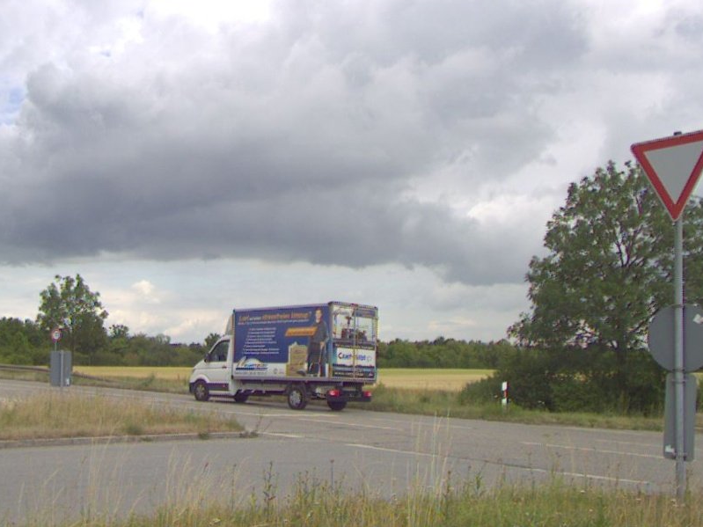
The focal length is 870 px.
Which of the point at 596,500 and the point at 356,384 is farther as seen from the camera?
the point at 356,384

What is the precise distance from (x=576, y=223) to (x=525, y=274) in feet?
11.4

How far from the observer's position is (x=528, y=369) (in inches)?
1323

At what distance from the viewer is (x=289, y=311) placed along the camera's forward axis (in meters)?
26.5

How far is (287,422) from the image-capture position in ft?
54.2

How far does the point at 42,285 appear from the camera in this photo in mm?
54143

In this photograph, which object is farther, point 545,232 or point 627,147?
point 545,232

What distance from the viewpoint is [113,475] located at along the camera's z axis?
9.09 metres

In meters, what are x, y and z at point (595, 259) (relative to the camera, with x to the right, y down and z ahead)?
(7.92, -0.05, 31.17)

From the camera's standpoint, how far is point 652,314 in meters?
30.6

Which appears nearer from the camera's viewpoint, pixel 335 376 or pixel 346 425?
pixel 346 425

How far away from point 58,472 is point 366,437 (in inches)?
244

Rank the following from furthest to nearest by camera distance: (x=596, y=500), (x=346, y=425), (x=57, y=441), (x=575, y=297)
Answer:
(x=575, y=297) → (x=346, y=425) → (x=57, y=441) → (x=596, y=500)

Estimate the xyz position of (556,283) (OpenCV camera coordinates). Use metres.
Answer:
(6.92, 0.74, 32.18)

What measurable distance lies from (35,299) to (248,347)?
3166 cm

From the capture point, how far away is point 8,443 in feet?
36.9

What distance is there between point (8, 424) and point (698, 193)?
2606 cm

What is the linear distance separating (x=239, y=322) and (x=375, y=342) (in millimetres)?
4815

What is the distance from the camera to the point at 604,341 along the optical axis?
35057 millimetres

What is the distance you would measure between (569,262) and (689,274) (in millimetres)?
3750

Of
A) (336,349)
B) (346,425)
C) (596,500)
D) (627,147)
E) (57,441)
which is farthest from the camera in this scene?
(336,349)

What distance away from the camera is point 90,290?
54.2 meters

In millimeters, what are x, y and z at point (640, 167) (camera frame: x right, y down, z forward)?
(2573, -822, 8708)
